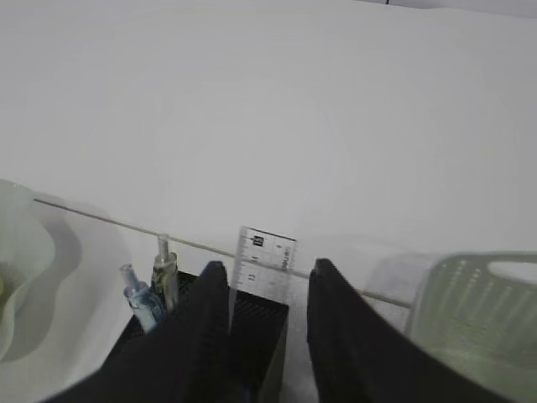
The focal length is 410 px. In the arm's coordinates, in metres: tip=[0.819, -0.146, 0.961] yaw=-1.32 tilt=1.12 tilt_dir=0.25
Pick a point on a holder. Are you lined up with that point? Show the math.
Holder: pixel (260, 335)
Spot straight below the gripper: (264, 363)
Gap right in the image ≈ -0.002 m
Gap up in the image ≈ 0.013 m
Image right, in the arm's axes = (cos(yaw), sin(yaw)) = (cos(-1.32), sin(-1.32)) = (0.248, -0.969)
Image up, in the arm's axes = (-sin(yaw), cos(yaw)) = (0.969, 0.248)
Move = gap right · image right + gap up · image up = -0.002 · (0.248, -0.969) + 0.013 · (0.969, 0.248) = (0.012, 0.005) m
Target = tip + move = (0.819, -0.146) + (0.012, 0.005) = (0.831, -0.141) m
Length of the move = √(0.012² + 0.005²) = 0.013 m
Lined up (within 0.02 m)? 0.013 < 0.02, so yes
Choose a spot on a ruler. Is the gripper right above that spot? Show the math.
Ruler: pixel (265, 262)
Spot straight below the gripper: (264, 363)
Gap right in the image ≈ 0.001 m
Gap up in the image ≈ 0.041 m
Image right, in the arm's axes = (cos(yaw), sin(yaw)) = (cos(-1.32), sin(-1.32)) = (0.248, -0.969)
Image up, in the arm's axes = (-sin(yaw), cos(yaw)) = (0.969, 0.248)
Move = gap right · image right + gap up · image up = 0.001 · (0.248, -0.969) + 0.041 · (0.969, 0.248) = (0.040, 0.009) m
Target = tip + move = (0.819, -0.146) + (0.040, 0.009) = (0.859, -0.137) m
Length of the move = √(0.040² + 0.009²) = 0.041 m
Lined up (within 0.02 m)? 0.041 ≥ 0.02, so no
